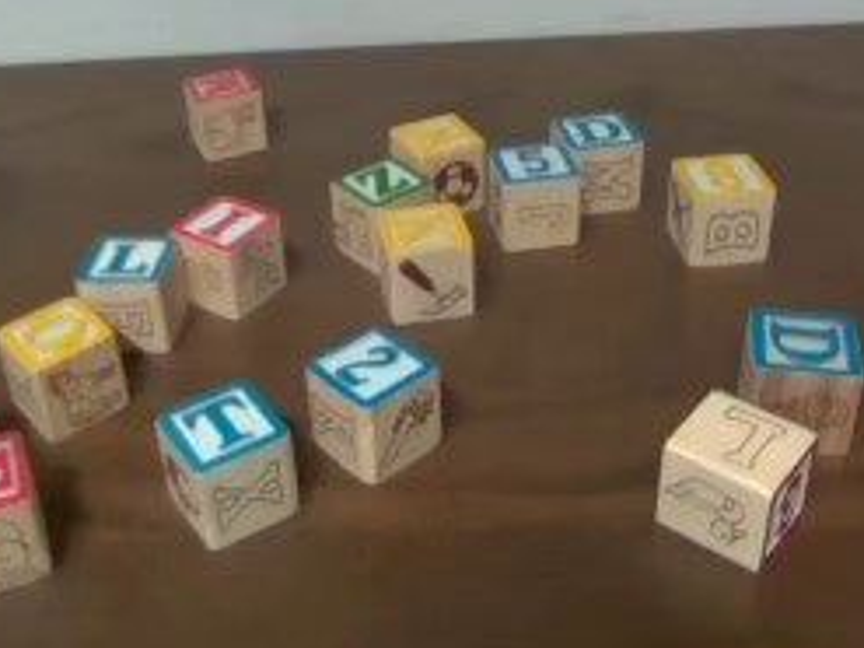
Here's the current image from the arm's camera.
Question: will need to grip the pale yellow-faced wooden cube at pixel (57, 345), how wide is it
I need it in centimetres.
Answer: About 3.9 centimetres.

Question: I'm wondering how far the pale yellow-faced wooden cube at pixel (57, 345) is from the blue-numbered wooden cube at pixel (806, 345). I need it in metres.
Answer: About 0.228 metres.

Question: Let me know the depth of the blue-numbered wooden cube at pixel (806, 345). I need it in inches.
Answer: About 13.1 inches.

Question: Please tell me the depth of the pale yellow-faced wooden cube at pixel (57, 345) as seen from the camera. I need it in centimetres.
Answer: About 36.0 centimetres.

